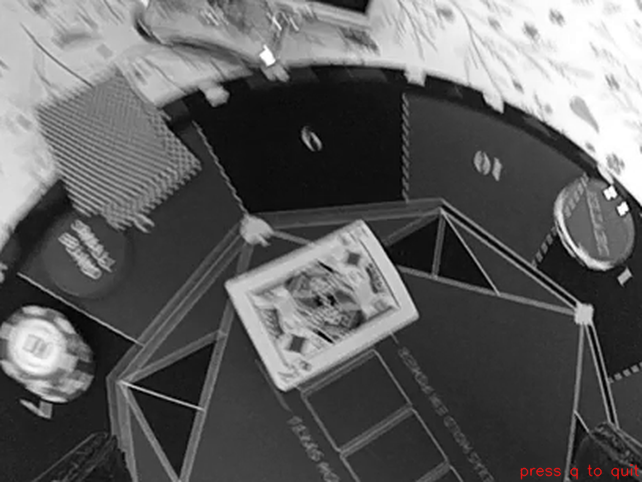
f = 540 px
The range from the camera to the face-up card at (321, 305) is 28.1 cm.
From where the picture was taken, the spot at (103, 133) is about 29.6 cm away.
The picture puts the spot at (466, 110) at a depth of 34.0 cm.
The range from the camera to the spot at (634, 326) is 30.2 cm.
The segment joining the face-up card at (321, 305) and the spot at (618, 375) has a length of 18.9 cm.
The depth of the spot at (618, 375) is 28.9 cm.
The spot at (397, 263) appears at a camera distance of 29.6 cm.
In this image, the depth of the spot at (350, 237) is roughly 29.7 cm.
